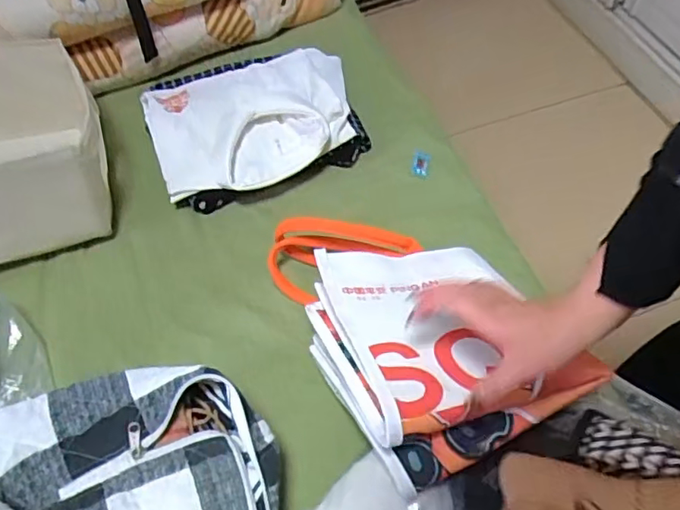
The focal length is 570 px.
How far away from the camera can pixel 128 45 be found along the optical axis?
87.1 centimetres

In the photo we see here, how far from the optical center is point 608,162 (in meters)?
1.508

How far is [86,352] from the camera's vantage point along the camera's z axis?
28.00 inches

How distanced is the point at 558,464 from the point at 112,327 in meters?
0.542

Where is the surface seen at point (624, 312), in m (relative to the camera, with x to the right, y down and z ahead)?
(0.200, 0.040, 0.401)

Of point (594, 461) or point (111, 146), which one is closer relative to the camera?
point (594, 461)

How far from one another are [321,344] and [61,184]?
1.182ft

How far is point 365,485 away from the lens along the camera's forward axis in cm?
55.2

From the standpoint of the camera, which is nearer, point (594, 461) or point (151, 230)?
point (594, 461)

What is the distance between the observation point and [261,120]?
0.820 m

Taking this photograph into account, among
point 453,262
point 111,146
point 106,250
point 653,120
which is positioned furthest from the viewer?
point 653,120

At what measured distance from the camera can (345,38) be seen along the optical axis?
105.3cm

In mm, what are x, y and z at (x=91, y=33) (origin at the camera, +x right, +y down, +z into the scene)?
(-360, -320, 825)

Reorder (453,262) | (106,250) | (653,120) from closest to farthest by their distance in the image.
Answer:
(453,262)
(106,250)
(653,120)

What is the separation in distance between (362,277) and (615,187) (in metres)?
1.147

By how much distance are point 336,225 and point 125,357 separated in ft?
1.025

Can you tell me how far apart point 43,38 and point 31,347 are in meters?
0.421

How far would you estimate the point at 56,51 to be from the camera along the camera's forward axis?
78.6cm

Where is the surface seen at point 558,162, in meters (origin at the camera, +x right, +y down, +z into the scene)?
(0.589, -0.250, 1.533)

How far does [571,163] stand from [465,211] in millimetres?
863

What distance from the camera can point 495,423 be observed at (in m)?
0.528

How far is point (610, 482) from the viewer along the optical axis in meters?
0.447

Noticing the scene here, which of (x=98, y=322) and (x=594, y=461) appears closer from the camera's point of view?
(x=594, y=461)
